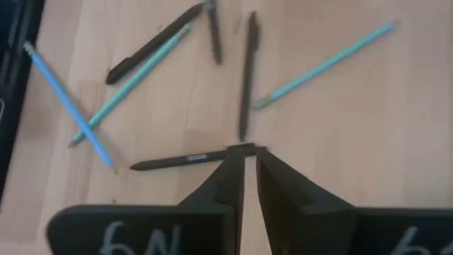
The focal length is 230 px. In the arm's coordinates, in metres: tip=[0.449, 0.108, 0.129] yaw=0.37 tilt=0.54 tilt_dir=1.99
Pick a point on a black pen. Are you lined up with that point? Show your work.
Black pen: at (191, 159)
Spot straight below the gripper: (241, 167)
Error right in the picture ≈ -0.051 m
Error up in the picture ≈ 0.009 m
Picture right, in the arm's axes = (cos(yaw), sin(yaw)) = (cos(0.37), sin(0.37)) = (0.932, 0.362)
Picture up, in the arm's axes = (-sin(yaw), cos(yaw)) = (-0.362, 0.932)
Move = error right × picture right + error up × picture up = -0.051 × (0.932, 0.362) + 0.009 × (-0.362, 0.932) = (-0.051, -0.010) m
New position = tip + move = (0.449, 0.108) + (-0.051, -0.010) = (0.398, 0.098) m
Length of the move = √((-0.051)² + (-0.010)²) = 0.052 m
Lined up (within 0.02 m)? 0.052 ≥ 0.02, so no
